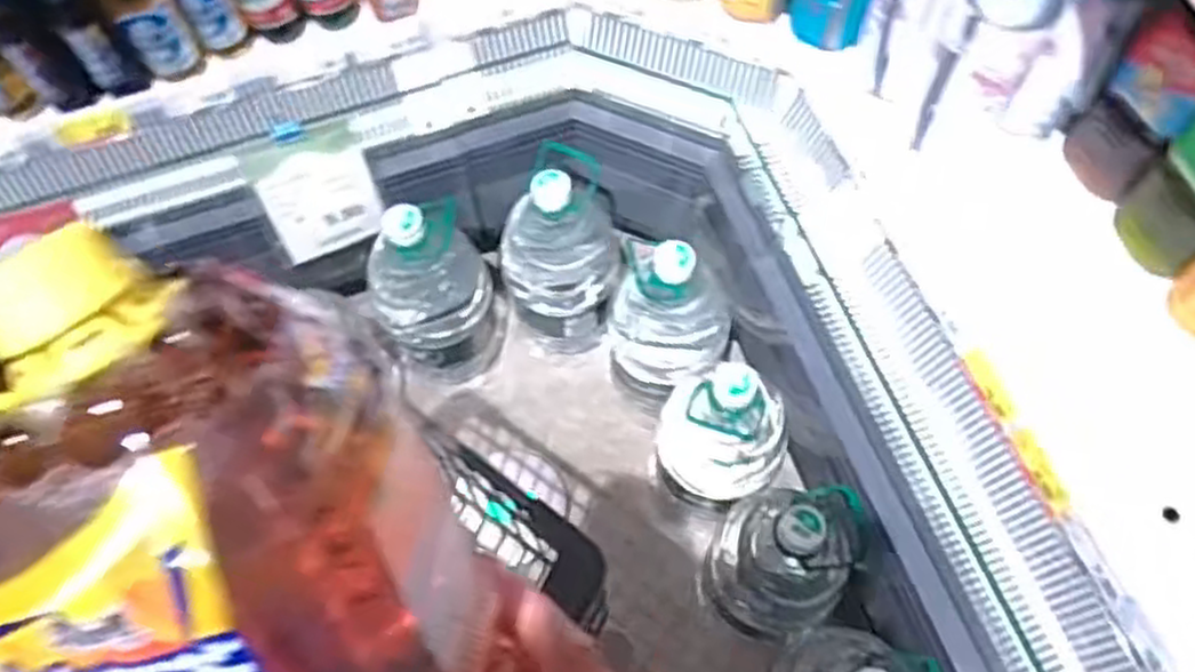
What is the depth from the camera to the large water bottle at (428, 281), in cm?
130.7
